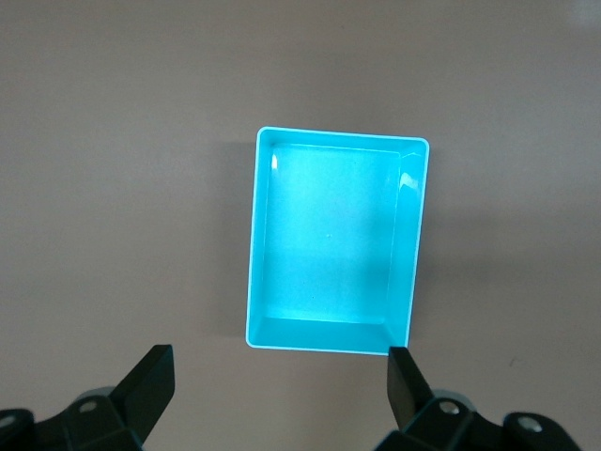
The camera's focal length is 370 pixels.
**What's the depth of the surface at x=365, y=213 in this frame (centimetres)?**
I'd estimate 62.0 cm.

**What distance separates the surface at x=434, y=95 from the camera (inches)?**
I'd estimate 23.6 in.

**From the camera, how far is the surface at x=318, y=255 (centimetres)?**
It's roughly 62.7 cm from the lens.

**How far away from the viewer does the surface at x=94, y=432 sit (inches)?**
Roughly 3.7 in.

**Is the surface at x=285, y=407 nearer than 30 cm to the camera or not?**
No

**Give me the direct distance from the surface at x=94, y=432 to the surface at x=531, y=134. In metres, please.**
Around 0.713 m.

